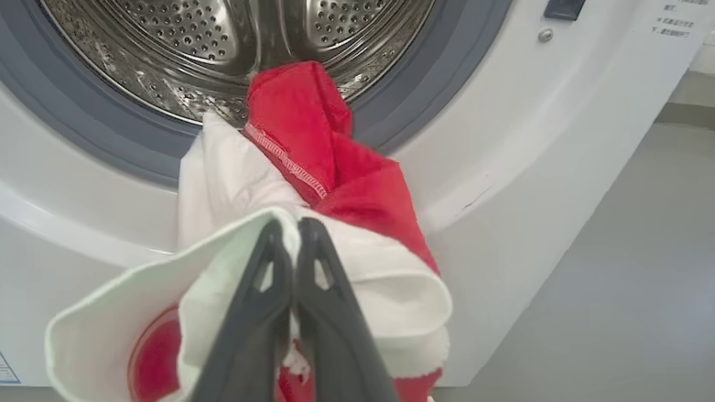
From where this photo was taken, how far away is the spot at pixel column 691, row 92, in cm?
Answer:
About 144.1 cm from the camera.
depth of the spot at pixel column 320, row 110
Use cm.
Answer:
Somewhere near 32.1 cm.
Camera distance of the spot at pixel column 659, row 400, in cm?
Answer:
That's 65.8 cm.
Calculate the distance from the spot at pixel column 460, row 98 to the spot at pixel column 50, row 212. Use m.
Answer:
About 0.322 m.
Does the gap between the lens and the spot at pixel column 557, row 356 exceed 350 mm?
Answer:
yes
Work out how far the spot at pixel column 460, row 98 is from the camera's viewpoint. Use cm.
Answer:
32.5 cm or so.
